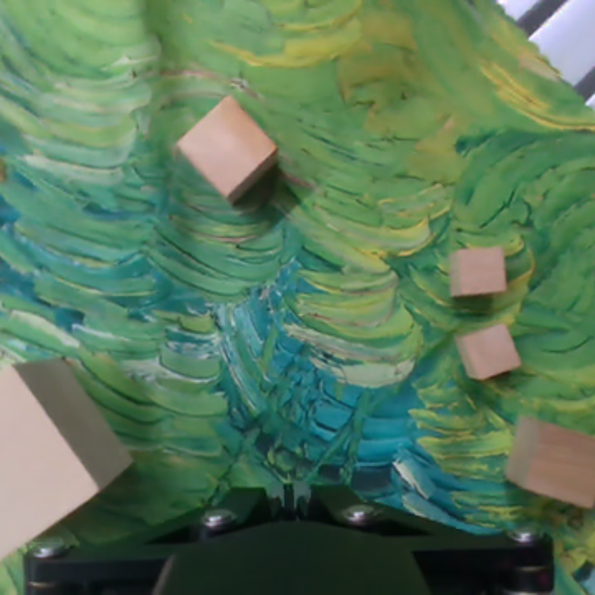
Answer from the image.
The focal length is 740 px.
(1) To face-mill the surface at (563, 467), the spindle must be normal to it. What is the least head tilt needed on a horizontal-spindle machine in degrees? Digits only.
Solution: 86
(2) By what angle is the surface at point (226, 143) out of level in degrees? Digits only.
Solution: 1
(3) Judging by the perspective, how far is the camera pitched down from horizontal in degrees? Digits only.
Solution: 88
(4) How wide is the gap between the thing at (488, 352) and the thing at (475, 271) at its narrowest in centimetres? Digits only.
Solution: 1.4
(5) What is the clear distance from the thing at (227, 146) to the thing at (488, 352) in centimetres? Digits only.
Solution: 10.9
